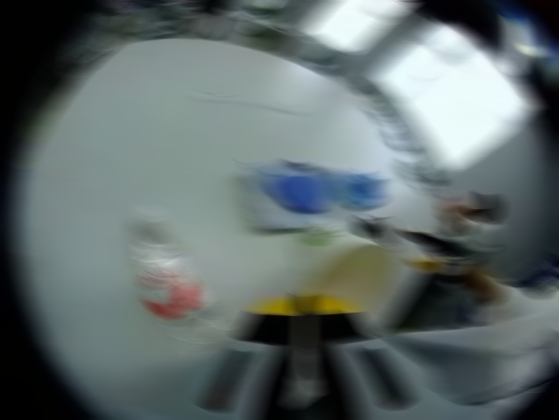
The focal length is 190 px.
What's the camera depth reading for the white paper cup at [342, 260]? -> Approximately 11.5 cm
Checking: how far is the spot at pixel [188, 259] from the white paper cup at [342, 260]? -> Approximately 17.6 cm
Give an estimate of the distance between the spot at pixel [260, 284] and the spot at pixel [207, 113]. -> Approximately 32.6 cm
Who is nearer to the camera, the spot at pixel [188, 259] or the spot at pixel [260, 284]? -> The spot at pixel [188, 259]
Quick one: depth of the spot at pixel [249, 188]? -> Approximately 27.8 cm
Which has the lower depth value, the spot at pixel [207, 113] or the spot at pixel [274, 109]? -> The spot at pixel [207, 113]
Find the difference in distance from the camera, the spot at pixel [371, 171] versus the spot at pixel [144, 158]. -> Approximately 35.9 cm
